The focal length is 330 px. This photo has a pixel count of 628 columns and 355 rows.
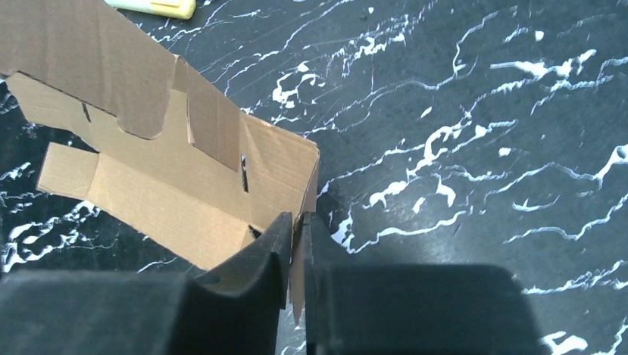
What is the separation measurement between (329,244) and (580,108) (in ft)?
0.72

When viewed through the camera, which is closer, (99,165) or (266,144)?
(266,144)

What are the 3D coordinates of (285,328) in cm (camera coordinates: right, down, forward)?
(-2.0, 10.9, 23.5)

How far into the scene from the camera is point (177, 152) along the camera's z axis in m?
0.23

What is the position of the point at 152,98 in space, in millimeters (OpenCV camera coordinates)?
(-61, -30, 124)

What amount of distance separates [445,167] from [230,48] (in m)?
0.21

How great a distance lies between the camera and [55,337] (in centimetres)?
2.9

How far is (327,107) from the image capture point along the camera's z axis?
0.26 m

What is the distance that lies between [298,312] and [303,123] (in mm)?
144

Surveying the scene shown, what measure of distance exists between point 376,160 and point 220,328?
211 millimetres

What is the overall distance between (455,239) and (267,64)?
0.21 meters

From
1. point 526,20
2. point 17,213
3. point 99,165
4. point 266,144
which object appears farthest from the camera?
point 17,213

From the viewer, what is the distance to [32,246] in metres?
0.31

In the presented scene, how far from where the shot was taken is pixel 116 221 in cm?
29.2

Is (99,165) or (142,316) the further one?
(99,165)

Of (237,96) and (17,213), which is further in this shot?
(17,213)

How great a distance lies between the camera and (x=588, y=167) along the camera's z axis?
20.9 centimetres

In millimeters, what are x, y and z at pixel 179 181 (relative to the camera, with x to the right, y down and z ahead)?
(-105, 3, 255)

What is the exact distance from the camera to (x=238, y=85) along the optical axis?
290mm

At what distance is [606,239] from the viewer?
198 mm

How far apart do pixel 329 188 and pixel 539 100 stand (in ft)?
0.52

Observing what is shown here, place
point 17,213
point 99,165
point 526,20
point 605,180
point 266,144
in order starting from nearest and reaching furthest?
1. point 266,144
2. point 605,180
3. point 526,20
4. point 99,165
5. point 17,213

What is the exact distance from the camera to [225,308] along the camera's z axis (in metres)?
0.04
